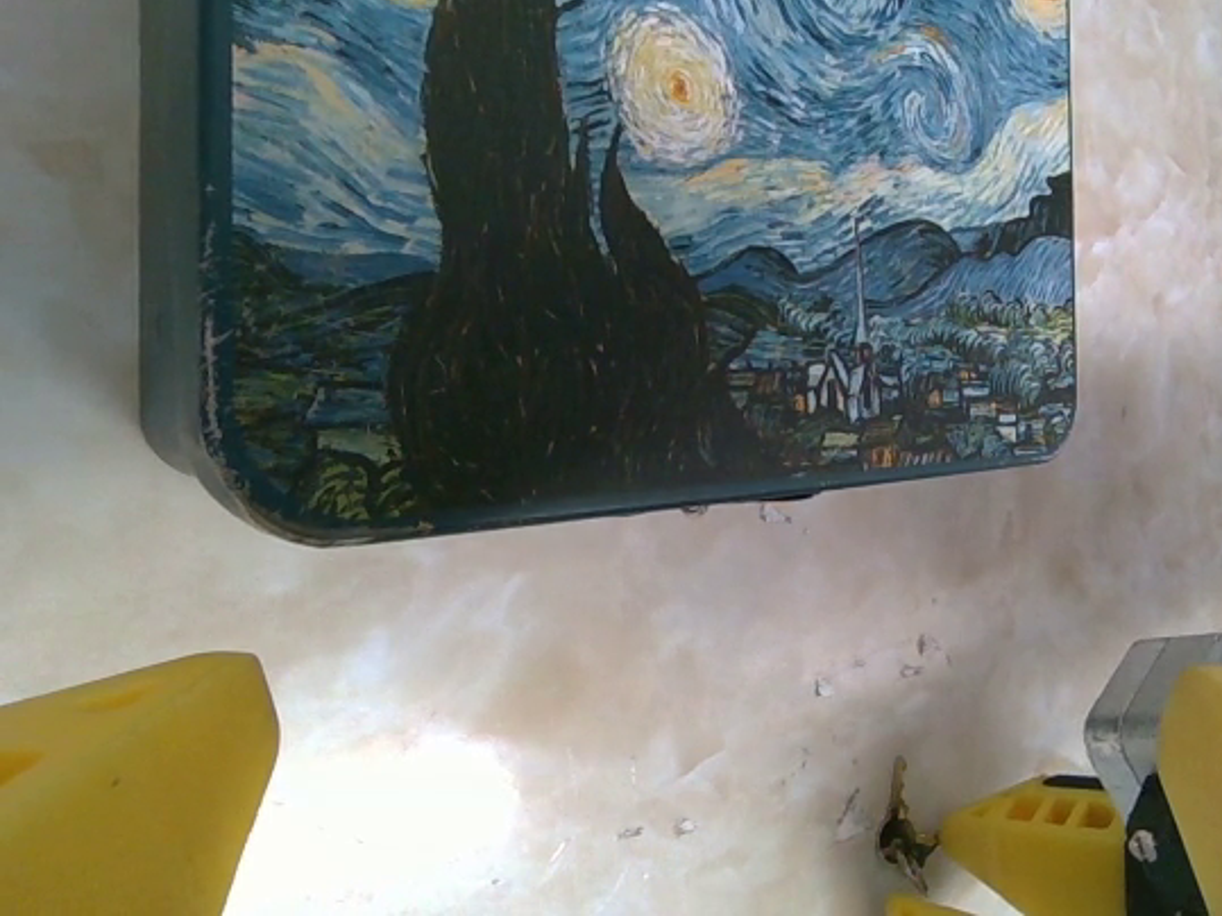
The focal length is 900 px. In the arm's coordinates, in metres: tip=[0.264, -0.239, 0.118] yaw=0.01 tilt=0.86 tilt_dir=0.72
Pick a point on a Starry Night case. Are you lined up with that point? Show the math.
Starry Night case: at (601, 173)
Where the gripper would land if lowered vertically: (359, 579)
Gap right in the picture ≈ 0.004 m
Gap up in the picture ≈ 0.063 m
Picture right, in the arm's axes = (cos(yaw), sin(yaw)) = (cos(0.01), sin(0.01)) = (1.000, 0.010)
Picture up, in the arm's axes = (-sin(yaw), cos(yaw)) = (-0.010, 1.000)
Move = gap right * picture right + gap up * picture up = 0.004 * (1.000, 0.010) + 0.063 * (-0.010, 1.000) = (0.003, 0.063) m
Target = tip + move = (0.264, -0.239) + (0.003, 0.063) = (0.267, -0.176) m
Length of the move = sqrt(0.003^2 + 0.063^2) = 0.063 m
Lined up (within 0.02 m)? 0.063 >= 0.02, so no
